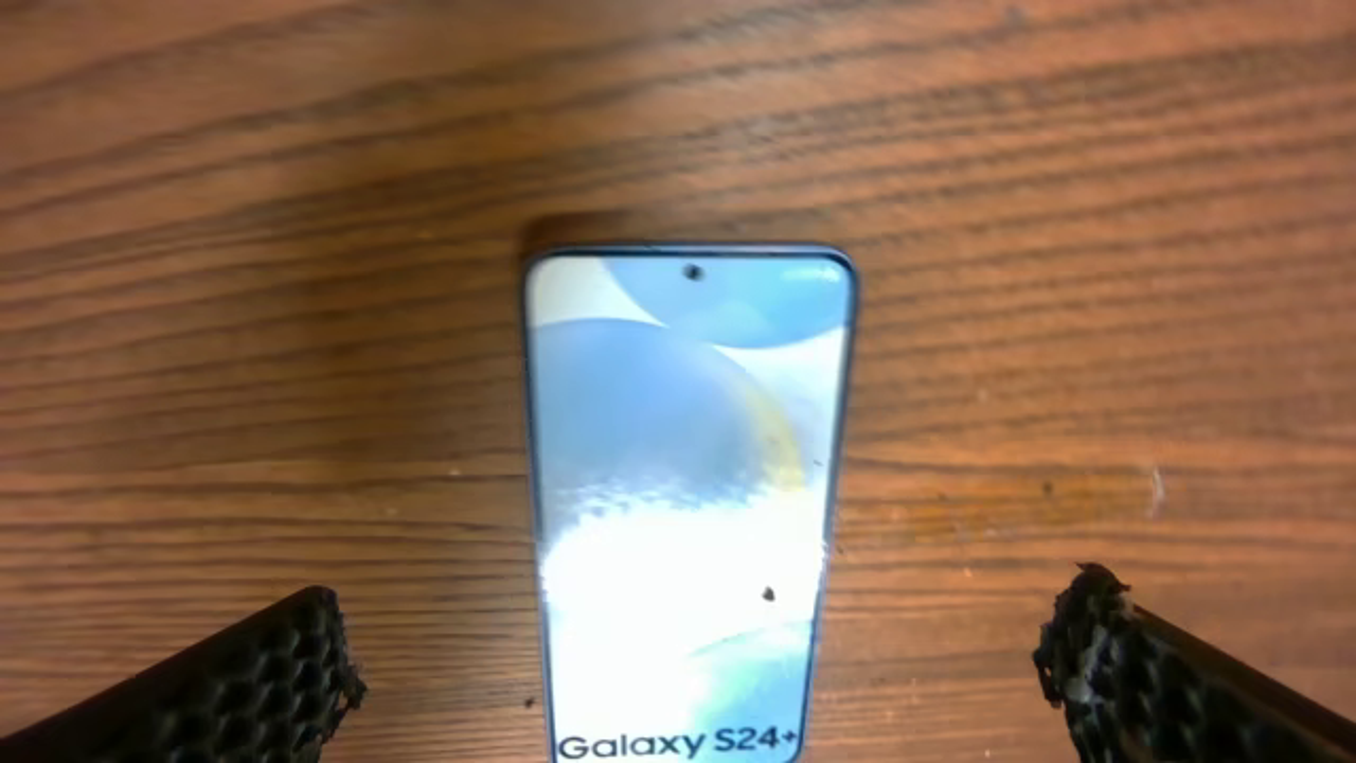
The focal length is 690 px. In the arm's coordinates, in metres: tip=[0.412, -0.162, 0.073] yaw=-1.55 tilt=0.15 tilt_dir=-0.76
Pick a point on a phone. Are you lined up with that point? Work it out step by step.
Phone: at (689, 335)
Going straight down, the gripper lands at: (644, 425)
Offset right in the image ~ 0.009 m
Offset up in the image ~ 0.022 m
Image right, in the arm's axes = (cos(yaw), sin(yaw)) = (cos(-1.55), sin(-1.55)) = (0.021, -1.000)
Image up, in the arm's axes = (-sin(yaw), cos(yaw)) = (1.000, 0.021)
Move = offset right * image right + offset up * image up = 0.009 * (0.021, -1.000) + 0.022 * (1.000, 0.021) = (0.022, -0.009) m
Target = tip + move = (0.412, -0.162) + (0.022, -0.009) = (0.434, -0.171) m
Length of the move = sqrt(0.022**2 + (-0.009)**2) = 0.024 m
Lined up (within 0.02 m)? 0.024 >= 0.02, so no
